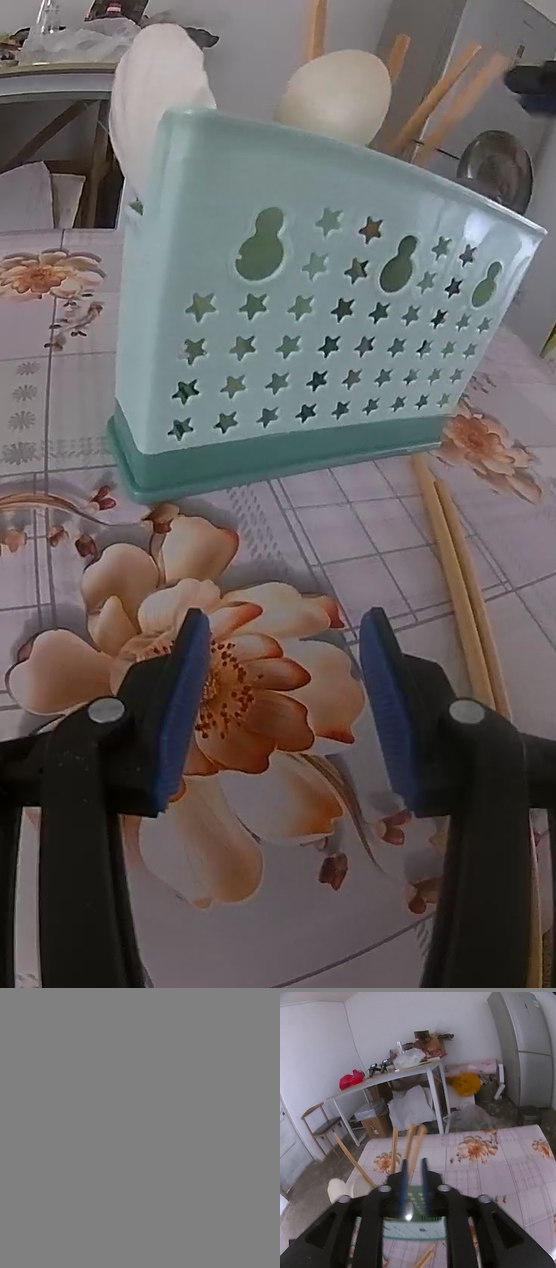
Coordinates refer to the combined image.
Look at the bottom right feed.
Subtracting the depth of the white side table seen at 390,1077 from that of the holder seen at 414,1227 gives -75 cm.
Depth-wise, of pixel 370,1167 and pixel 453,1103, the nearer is pixel 370,1167.
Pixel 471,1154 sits 38 cm from the camera.
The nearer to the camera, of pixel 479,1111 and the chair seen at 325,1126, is pixel 479,1111.
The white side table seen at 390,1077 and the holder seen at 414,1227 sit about 94 cm from each other.
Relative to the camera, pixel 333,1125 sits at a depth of 135 cm.
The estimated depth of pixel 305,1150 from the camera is 140 cm.
